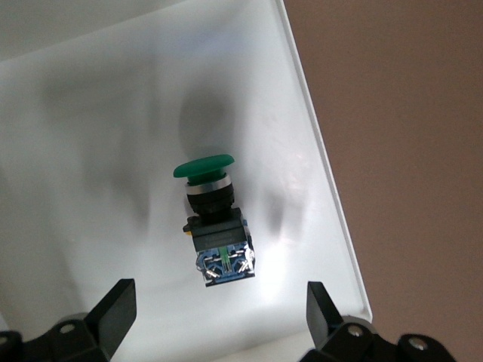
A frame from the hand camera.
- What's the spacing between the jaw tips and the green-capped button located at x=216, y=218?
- 43 millimetres
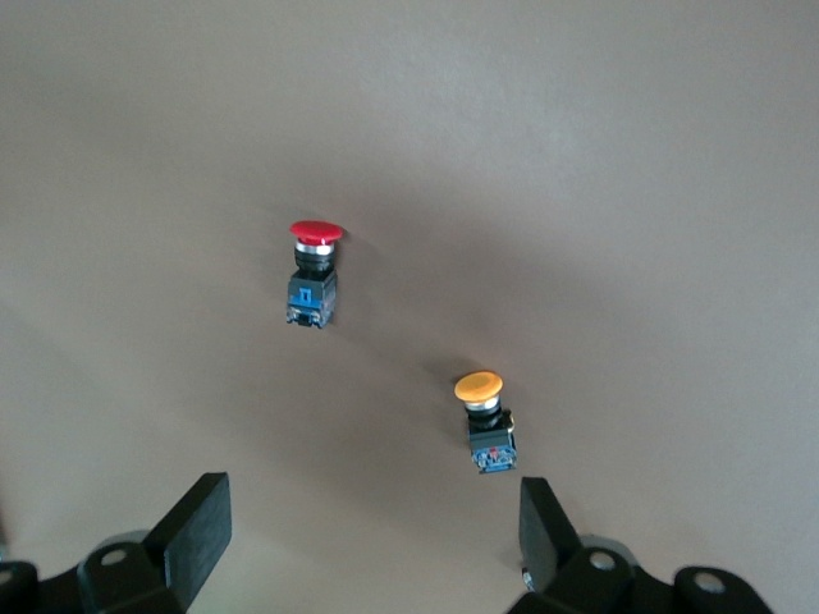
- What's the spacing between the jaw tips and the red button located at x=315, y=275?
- 239 millimetres
